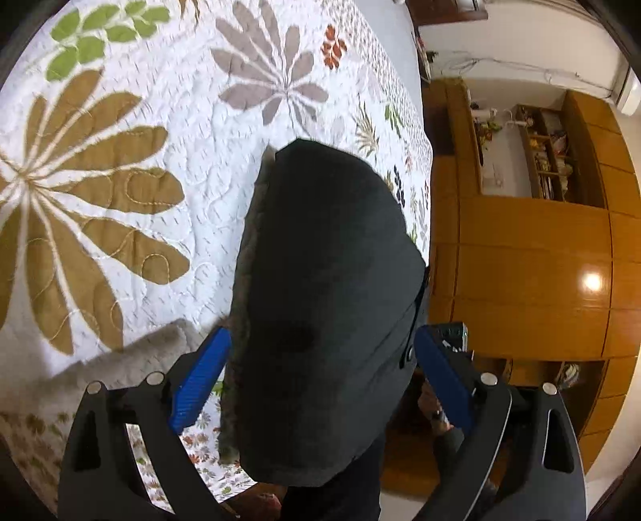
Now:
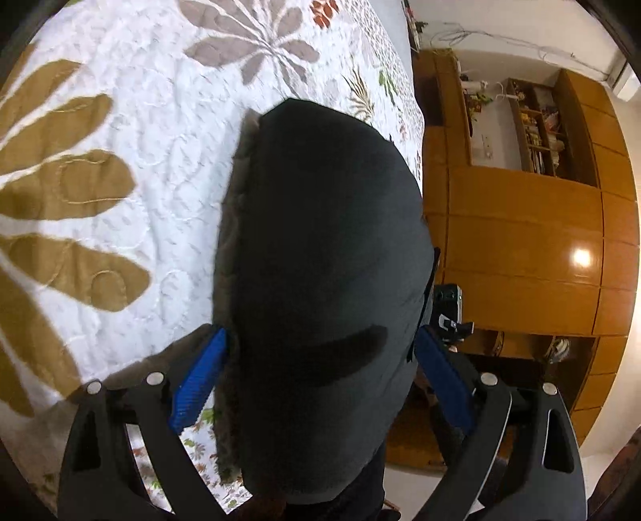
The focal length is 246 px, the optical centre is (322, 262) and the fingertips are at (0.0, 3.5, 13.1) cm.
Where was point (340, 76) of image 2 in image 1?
[347, 113]
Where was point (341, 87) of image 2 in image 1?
[347, 124]
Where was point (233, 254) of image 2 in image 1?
[250, 259]
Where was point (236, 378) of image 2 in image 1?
[243, 360]
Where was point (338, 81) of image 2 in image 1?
[345, 119]
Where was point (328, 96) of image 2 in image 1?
[335, 133]
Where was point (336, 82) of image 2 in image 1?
[343, 119]
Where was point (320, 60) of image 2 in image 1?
[329, 100]
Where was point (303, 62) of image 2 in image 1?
[313, 103]
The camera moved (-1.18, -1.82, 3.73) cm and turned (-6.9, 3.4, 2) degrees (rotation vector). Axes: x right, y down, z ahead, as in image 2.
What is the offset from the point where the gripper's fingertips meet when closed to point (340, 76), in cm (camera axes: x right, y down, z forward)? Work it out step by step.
Same point in image 1: (347, 113)
Lens distortion: too large to triangulate
Estimated depth ≈ 21.9 cm
Right of the camera ≈ 2.1 cm
Down from the camera ≈ -21.2 cm
From the fingertips = (right, down, depth) − fingertips = (2.1, -21.2, 21.9) − (0.0, 3.5, 13.1) = (2.1, -24.7, 8.8) cm
Between the fingers? no
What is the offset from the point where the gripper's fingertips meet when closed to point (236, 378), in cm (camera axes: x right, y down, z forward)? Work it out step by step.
Same point in image 1: (243, 360)
Lens distortion: too large to triangulate
Estimated depth ≈ 13.8 cm
Right of the camera ≈ -5.5 cm
Down from the camera ≈ 7.4 cm
From the fingertips = (right, down, depth) − fingertips = (-5.5, 7.4, 13.8) − (0.0, 3.5, 13.1) = (-5.5, 3.9, 0.7) cm
Between the fingers? no
